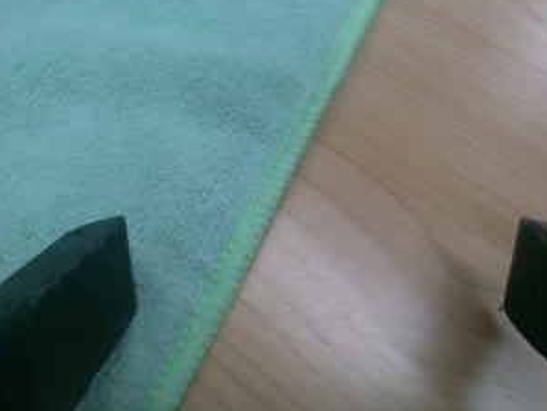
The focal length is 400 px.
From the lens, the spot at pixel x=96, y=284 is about 7.2cm away.
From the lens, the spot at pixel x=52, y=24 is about 12.2cm away.
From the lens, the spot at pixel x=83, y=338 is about 6.9cm away.
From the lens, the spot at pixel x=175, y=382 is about 9.3cm away.
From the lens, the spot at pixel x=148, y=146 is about 10.2cm away.
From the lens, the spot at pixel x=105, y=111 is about 10.5cm away.
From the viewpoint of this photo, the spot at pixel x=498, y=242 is 11.1cm away.
